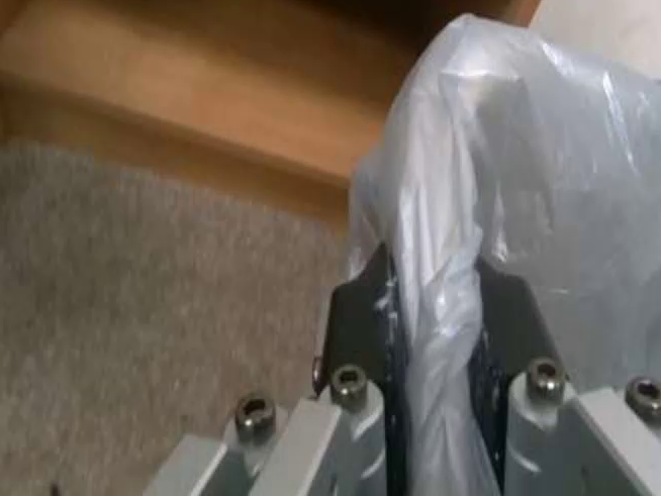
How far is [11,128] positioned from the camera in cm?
45.0

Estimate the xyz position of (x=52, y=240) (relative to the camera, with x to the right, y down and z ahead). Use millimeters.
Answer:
(-227, -5, 429)

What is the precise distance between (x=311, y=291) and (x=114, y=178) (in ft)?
0.639

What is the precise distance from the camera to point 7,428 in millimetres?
364

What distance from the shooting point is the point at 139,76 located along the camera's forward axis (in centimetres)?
44.3

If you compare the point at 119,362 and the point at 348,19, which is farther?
the point at 348,19

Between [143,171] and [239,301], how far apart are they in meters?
0.132

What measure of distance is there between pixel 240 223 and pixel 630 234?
370 millimetres

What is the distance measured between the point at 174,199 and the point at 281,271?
0.111 metres

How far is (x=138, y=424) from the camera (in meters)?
0.386

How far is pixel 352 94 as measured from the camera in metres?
0.508

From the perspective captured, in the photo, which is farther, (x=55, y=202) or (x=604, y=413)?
(x=55, y=202)

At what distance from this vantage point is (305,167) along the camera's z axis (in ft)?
1.516

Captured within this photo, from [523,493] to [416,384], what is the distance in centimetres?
2.8

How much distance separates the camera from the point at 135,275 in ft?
1.430

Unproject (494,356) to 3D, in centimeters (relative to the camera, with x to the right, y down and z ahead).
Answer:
(3.5, 1.7, 10.2)

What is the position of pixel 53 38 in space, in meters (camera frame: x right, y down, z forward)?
(-0.229, -0.131, 0.431)

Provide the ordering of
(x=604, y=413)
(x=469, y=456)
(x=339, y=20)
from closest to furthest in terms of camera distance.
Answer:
(x=604, y=413)
(x=469, y=456)
(x=339, y=20)

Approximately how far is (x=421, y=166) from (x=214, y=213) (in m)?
0.376

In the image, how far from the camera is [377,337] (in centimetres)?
11.2

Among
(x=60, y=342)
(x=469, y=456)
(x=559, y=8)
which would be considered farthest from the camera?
(x=559, y=8)

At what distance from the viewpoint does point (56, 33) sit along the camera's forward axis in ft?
1.421

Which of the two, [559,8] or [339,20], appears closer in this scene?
[339,20]
